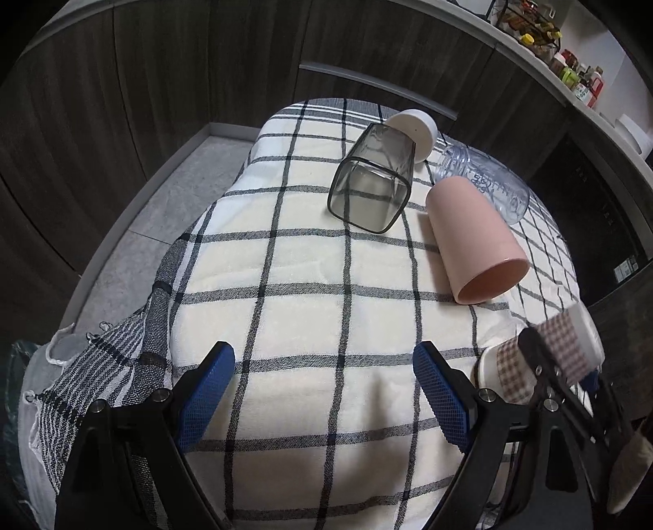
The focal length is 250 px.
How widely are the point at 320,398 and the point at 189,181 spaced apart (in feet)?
3.207

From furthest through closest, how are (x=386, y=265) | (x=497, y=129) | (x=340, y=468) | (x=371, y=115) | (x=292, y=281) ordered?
(x=497, y=129), (x=371, y=115), (x=386, y=265), (x=292, y=281), (x=340, y=468)

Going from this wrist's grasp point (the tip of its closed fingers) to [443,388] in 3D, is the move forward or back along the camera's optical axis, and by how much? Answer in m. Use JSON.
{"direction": "back", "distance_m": 0.052}

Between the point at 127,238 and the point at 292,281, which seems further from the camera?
the point at 127,238

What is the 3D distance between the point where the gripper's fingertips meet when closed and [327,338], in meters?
0.033

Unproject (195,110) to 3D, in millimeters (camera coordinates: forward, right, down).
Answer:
(756, -519, -677)

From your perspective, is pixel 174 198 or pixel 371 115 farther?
pixel 174 198

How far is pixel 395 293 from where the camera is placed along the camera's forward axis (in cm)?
19.1

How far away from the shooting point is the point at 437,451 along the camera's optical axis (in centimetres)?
13.3

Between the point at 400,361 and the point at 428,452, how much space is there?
0.073 meters

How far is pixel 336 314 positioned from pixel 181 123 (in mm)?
991

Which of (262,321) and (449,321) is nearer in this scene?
(262,321)

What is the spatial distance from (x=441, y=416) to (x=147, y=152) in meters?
0.959

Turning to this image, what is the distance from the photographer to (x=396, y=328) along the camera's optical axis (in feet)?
0.580

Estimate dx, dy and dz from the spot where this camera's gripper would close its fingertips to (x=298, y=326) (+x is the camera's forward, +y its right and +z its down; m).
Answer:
(0.033, -0.016, -0.002)

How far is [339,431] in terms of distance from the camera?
134mm

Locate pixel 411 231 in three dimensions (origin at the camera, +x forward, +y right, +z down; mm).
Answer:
(229, 85, -43)

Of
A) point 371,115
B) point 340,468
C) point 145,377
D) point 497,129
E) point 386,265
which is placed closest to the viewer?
point 145,377

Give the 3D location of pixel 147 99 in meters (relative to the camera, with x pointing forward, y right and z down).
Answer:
(0.479, -0.540, -0.547)

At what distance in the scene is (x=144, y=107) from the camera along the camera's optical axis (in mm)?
484

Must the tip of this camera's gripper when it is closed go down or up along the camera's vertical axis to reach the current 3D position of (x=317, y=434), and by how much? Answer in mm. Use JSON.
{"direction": "down", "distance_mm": 61}

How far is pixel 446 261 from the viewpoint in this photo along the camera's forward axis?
0.194 metres

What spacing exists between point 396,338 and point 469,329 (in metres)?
0.077

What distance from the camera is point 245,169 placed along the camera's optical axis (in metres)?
0.233

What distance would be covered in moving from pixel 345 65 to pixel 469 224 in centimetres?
81.7

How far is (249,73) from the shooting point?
2.261 ft

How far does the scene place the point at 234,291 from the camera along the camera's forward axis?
16.6 cm
